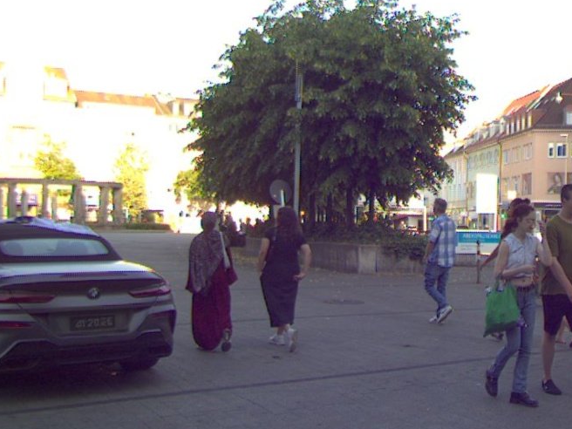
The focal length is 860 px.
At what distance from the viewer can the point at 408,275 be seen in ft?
61.9

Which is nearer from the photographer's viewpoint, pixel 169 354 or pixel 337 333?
pixel 169 354

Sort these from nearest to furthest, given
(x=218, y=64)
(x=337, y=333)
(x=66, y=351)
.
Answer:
(x=66, y=351), (x=337, y=333), (x=218, y=64)

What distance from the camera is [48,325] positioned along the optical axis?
731 cm

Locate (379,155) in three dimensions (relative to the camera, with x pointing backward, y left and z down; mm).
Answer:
(-21277, -2358, -1413)

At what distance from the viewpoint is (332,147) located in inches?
823

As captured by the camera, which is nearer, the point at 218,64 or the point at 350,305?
the point at 350,305

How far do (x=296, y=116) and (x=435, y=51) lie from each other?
3761 mm

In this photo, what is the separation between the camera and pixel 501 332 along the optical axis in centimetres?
715

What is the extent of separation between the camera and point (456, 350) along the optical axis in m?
9.03

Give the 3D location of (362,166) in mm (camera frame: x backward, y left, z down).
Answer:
(-23062, -2090, -1233)

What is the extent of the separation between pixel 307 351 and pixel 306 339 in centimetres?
52

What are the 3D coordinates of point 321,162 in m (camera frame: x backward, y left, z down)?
(-22.53, -0.96, -1.32)

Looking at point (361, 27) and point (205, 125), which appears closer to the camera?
point (361, 27)

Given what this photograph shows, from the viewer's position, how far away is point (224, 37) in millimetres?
28399

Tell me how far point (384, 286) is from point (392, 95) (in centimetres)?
587

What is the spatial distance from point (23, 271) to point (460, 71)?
15.8 metres

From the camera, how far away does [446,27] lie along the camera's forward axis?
69.2ft

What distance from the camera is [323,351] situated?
9.11 m

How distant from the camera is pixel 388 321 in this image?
11439 mm

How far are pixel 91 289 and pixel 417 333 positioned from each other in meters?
4.27

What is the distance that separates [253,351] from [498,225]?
10.3 ft

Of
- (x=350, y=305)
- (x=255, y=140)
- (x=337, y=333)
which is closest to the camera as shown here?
(x=337, y=333)
